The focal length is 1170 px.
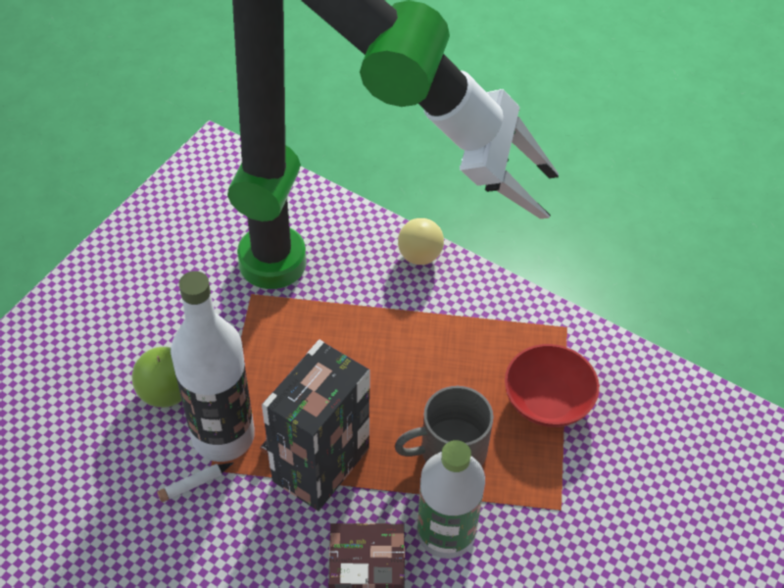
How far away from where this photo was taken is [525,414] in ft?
4.586

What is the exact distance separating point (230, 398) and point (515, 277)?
459mm

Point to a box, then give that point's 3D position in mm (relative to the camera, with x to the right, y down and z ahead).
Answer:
(318, 424), at (-77, 136, 1224)

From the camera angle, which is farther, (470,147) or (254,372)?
(254,372)

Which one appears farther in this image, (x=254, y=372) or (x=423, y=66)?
(x=254, y=372)

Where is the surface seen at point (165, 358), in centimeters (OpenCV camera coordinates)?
(-27.0, 7.6, 140.0)

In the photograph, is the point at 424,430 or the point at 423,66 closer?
the point at 423,66

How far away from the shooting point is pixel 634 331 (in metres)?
2.615

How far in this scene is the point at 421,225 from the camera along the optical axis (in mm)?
1537

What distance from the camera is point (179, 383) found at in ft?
4.214

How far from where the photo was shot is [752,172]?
2.909m

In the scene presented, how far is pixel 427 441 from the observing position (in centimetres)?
135.8

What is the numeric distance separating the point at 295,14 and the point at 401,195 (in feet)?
2.356

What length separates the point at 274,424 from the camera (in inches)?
49.44

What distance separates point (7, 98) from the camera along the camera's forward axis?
3.015 m

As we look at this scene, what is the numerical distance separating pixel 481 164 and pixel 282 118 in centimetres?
26.9

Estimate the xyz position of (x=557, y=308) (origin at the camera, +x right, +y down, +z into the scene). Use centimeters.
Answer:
(21.6, 1.9, 153.9)

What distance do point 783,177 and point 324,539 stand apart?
196.3 centimetres
